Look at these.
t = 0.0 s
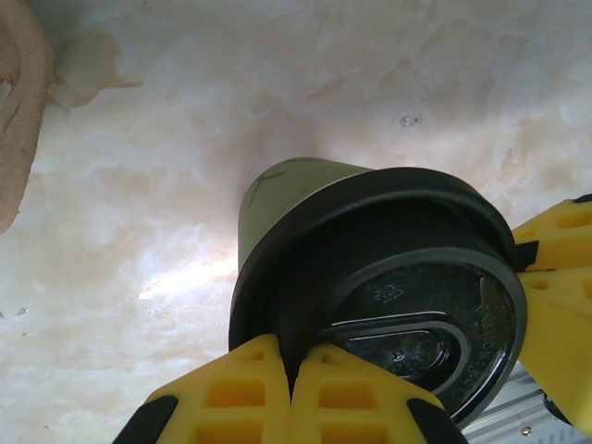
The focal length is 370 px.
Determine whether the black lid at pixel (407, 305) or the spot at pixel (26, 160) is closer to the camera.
black lid at pixel (407, 305)
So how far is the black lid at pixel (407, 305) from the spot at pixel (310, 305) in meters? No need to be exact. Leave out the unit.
0.03
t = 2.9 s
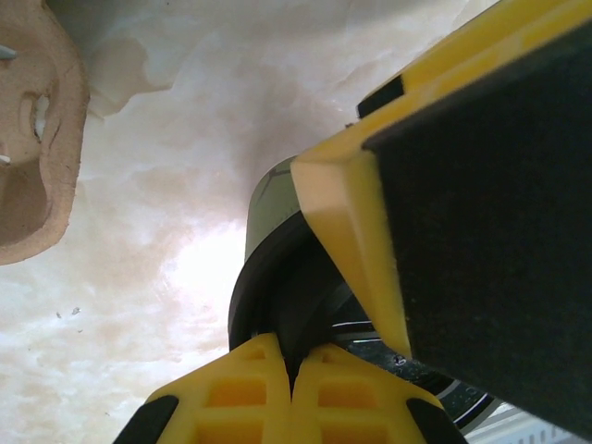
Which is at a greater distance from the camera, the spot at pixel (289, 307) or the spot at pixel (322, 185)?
spot at pixel (289, 307)
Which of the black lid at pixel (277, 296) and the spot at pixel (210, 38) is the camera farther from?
spot at pixel (210, 38)
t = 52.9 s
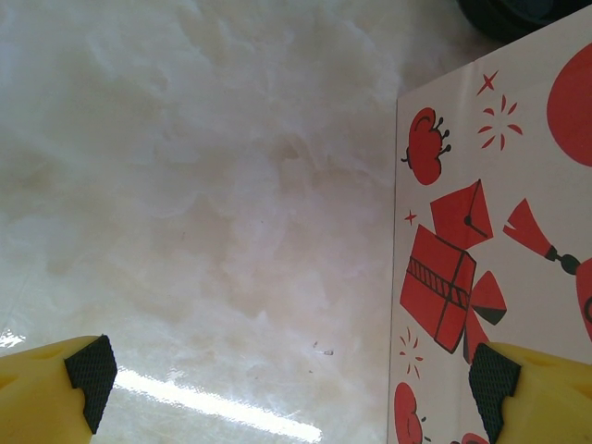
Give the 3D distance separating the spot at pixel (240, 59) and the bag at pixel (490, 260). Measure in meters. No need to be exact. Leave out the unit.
0.14
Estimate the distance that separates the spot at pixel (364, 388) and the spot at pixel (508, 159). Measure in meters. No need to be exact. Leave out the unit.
0.14
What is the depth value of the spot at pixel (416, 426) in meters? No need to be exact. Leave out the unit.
0.18
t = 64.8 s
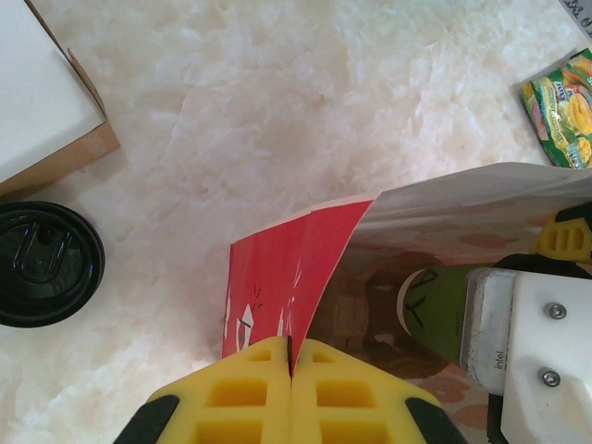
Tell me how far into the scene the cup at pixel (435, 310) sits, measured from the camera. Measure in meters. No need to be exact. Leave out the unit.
0.23
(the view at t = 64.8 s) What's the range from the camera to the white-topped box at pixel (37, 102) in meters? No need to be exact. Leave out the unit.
0.26
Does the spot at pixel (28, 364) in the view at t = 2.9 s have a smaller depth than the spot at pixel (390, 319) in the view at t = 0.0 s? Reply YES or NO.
NO
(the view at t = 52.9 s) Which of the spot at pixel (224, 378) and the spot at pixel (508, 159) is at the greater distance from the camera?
spot at pixel (224, 378)
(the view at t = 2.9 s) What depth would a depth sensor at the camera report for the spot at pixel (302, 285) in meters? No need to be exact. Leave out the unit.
0.08
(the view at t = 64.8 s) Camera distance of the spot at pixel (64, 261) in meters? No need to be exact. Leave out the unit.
0.27
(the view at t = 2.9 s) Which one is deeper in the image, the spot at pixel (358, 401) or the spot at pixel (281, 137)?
spot at pixel (281, 137)
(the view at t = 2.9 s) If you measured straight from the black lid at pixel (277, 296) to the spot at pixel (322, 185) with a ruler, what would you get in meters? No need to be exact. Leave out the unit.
0.04
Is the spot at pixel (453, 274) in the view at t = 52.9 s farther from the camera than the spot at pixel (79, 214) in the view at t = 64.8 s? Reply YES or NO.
NO
